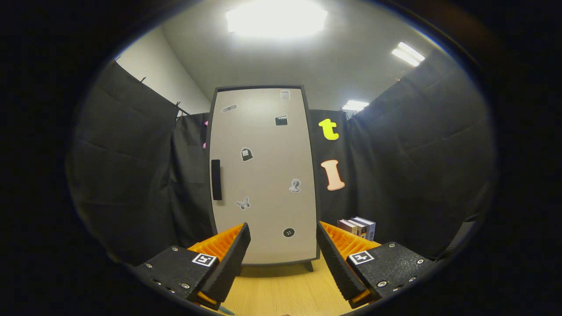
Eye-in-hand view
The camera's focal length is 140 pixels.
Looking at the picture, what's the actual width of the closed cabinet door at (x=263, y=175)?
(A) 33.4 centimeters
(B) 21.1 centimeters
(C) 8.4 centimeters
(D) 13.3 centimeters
A

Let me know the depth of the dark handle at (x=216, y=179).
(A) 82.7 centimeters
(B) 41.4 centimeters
B

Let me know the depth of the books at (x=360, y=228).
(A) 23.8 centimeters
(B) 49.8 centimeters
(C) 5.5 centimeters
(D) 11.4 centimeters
B

